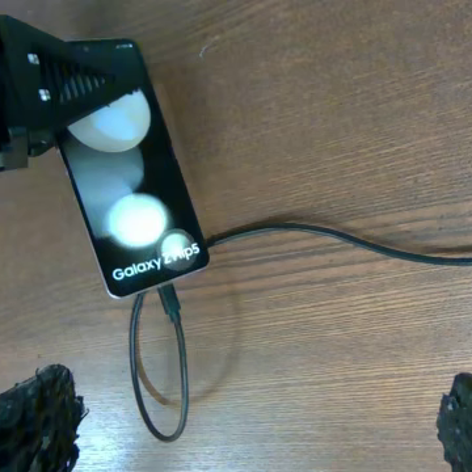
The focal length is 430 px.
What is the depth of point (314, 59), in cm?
26.5
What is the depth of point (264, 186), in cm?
28.5
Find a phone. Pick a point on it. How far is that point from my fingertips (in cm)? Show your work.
Where the fingertips would meet: at (264, 391), depth ≈ 9.5 cm
Phone: at (135, 205), depth ≈ 27.3 cm
Forward = object depth − fingertip depth = 27.3 − 9.5 = 17.8 cm
Right of the fingertips ≈ -8.3 cm
Down from the fingertips ≈ -5.4 cm
Total distance = √(forward² + right² + down²) = √(17.8² + (-8.3)² + (-5.4)²) = 20.4 cm
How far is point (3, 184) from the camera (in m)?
0.365
